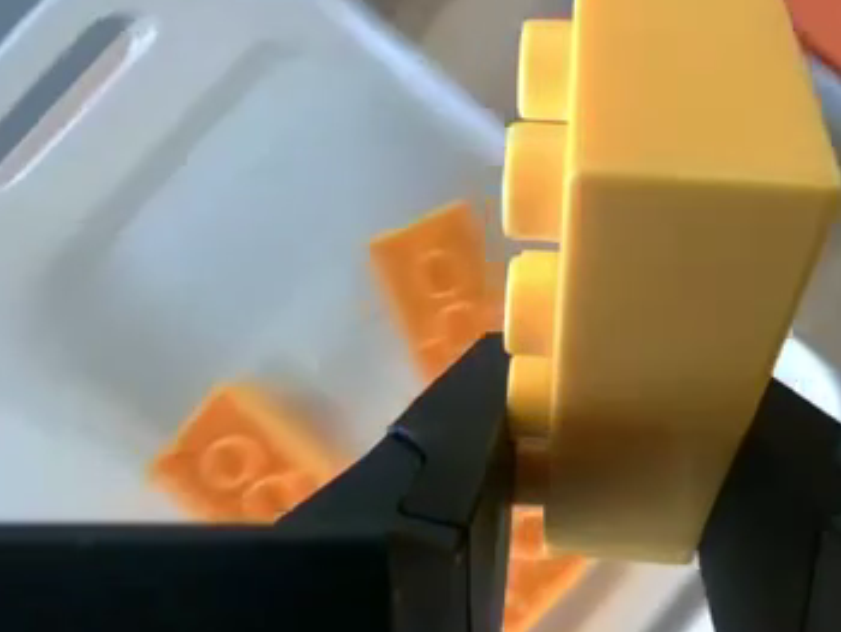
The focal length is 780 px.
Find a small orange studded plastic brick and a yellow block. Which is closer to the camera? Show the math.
Small orange studded plastic brick: pixel (431, 255), depth ≈ 21.5 cm
Yellow block: pixel (681, 186), depth ≈ 5.9 cm
Comparison: 5.9 < 21.5
Closer to the camera: yellow block
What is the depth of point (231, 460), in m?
0.213
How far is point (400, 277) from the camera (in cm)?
21.6
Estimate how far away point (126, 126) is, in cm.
21.8
